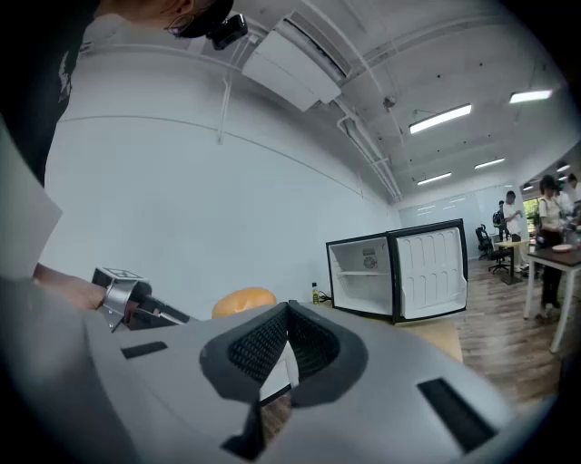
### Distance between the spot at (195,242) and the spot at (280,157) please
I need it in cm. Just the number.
96.0

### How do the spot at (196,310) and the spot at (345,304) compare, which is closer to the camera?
spot at (196,310)

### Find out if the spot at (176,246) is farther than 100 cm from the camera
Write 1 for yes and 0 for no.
0

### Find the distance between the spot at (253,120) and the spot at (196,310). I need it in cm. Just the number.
143.8

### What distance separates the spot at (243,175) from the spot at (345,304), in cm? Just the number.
106.0

